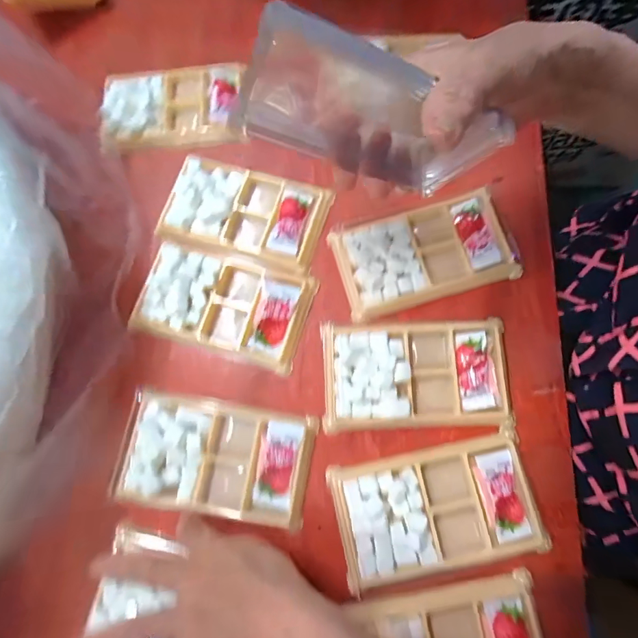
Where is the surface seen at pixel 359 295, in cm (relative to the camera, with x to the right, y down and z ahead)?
(3.3, -1.9, 32.2)

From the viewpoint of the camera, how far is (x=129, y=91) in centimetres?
38.8

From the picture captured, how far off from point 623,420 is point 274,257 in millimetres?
264

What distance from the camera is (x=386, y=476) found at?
28.6 centimetres

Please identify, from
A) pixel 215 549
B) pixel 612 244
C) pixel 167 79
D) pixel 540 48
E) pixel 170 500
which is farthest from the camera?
pixel 167 79

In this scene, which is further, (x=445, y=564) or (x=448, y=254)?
(x=448, y=254)

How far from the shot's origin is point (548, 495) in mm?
289

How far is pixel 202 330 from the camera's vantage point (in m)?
0.328

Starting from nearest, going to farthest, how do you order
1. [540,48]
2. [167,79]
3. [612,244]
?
[540,48]
[612,244]
[167,79]

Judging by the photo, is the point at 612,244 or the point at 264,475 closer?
the point at 264,475

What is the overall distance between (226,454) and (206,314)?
108 millimetres

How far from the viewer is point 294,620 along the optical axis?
223 millimetres

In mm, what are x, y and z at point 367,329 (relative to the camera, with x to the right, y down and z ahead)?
(38, 8, 315)

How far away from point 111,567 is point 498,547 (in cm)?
26.0

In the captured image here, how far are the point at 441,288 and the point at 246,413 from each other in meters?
0.177

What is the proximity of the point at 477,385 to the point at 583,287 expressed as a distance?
0.456ft

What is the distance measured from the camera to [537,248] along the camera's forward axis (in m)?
0.350

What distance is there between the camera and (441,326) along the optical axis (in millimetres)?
311

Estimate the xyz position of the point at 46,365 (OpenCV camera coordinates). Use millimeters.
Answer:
(-173, 29, 273)

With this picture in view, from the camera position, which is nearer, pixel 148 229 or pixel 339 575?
pixel 339 575

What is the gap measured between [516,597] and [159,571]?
0.237 meters

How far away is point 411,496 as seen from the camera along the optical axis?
27.9 cm

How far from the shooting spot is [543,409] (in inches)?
11.69
